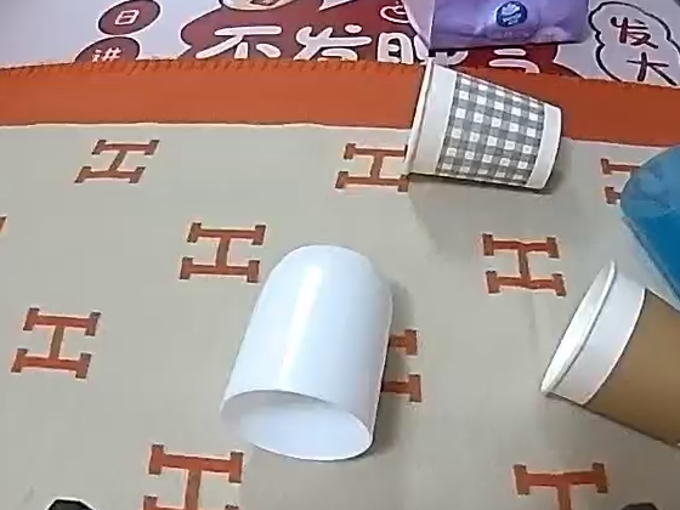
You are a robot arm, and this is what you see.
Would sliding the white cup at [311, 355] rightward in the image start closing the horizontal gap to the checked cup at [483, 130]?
Yes

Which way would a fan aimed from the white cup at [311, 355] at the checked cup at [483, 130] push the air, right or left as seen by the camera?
Right

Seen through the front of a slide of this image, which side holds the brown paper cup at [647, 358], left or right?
Right

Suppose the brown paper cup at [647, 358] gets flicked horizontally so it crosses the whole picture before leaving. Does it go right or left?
Left

